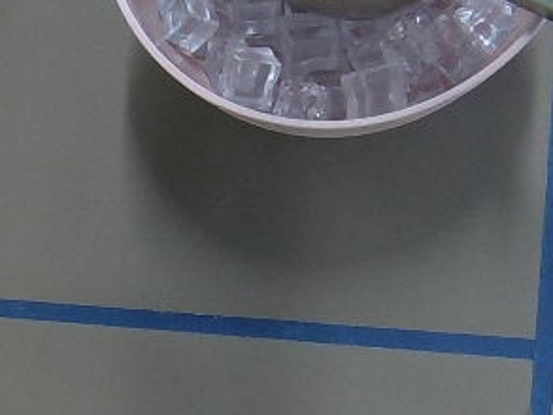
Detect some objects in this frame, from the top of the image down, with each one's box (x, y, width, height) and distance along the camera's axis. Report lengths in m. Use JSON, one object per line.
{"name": "clear ice cube", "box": [400, 8, 47, 58], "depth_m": 0.381}
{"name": "clear ice cube", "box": [274, 13, 71, 62], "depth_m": 0.396}
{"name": "clear ice cube", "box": [221, 15, 60, 36], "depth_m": 0.403}
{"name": "clear ice cube", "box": [340, 17, 64, 53], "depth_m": 0.387}
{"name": "clear ice cube", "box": [206, 36, 75, 75], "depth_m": 0.400}
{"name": "clear ice cube", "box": [342, 64, 68, 55], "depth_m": 0.382}
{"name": "clear ice cube", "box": [272, 77, 72, 44], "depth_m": 0.392}

